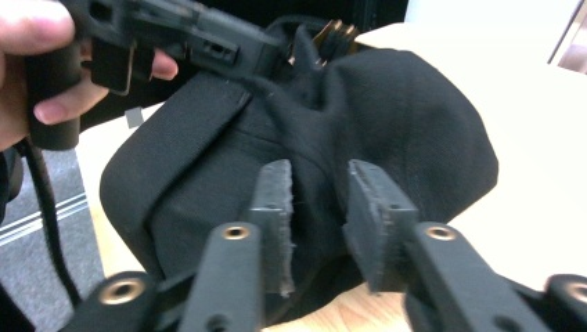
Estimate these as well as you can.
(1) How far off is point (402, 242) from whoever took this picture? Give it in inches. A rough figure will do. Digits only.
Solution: 3
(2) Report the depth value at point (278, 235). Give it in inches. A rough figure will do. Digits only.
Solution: 3
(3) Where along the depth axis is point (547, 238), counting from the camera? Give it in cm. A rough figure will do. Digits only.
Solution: 23
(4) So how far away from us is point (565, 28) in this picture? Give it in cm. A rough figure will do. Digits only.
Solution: 105
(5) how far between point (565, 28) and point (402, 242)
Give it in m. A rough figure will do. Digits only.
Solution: 1.44
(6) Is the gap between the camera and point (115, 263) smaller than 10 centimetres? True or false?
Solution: false
